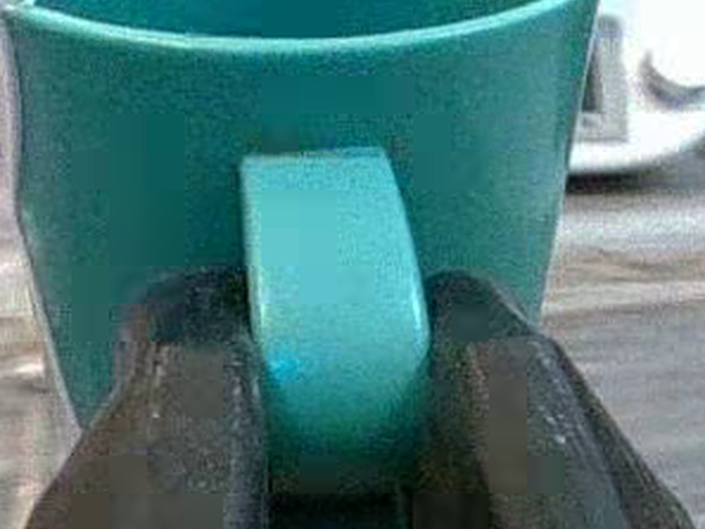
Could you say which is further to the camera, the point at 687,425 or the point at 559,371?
the point at 687,425

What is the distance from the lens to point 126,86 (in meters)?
0.089

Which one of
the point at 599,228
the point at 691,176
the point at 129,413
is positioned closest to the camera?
the point at 129,413

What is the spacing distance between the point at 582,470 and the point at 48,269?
0.072 meters

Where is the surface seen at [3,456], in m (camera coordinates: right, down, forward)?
(-0.111, 0.061, 0.297)

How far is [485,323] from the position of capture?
82mm

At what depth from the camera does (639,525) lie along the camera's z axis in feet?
0.211

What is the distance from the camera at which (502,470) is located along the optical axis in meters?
0.065

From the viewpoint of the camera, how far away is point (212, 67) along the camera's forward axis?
86mm

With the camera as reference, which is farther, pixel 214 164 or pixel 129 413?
pixel 214 164

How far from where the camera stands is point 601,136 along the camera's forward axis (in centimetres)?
57.8

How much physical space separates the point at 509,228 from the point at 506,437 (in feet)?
0.156

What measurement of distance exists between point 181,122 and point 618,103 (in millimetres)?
531

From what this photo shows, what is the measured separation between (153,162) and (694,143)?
534 mm

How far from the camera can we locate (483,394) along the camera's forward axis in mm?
71

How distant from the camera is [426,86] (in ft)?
0.298

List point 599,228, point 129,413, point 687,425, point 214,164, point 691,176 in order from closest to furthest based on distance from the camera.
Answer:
point 129,413
point 214,164
point 687,425
point 599,228
point 691,176

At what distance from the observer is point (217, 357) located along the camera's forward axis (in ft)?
0.239

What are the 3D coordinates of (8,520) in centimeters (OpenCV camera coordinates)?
(-9.9, 7.4, 26.8)

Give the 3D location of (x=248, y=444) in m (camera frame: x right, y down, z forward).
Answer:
(-0.007, 0.012, 0.065)

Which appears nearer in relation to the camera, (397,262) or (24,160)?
(397,262)

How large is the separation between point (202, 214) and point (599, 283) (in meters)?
0.391
